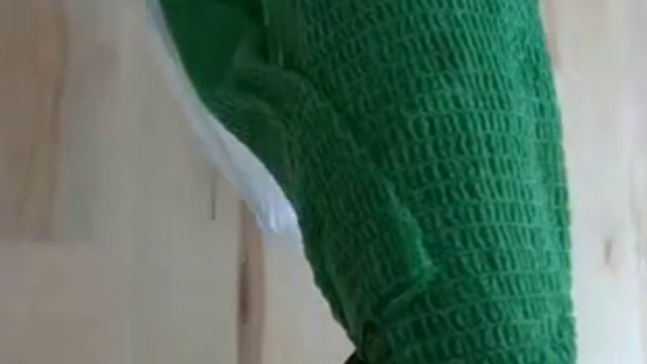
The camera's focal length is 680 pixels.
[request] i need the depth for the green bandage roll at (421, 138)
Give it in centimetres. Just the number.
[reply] 8.1
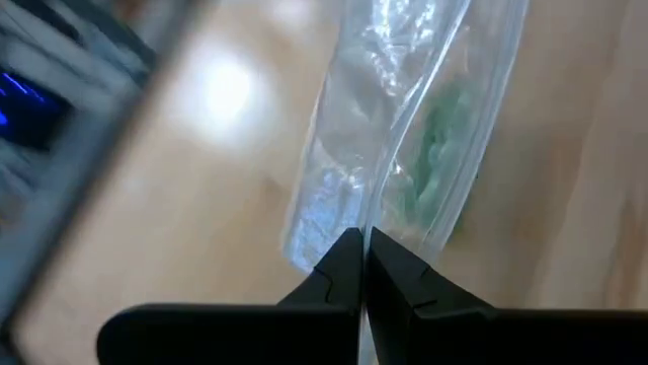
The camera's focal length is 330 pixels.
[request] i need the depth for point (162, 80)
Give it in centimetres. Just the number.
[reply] 57.7
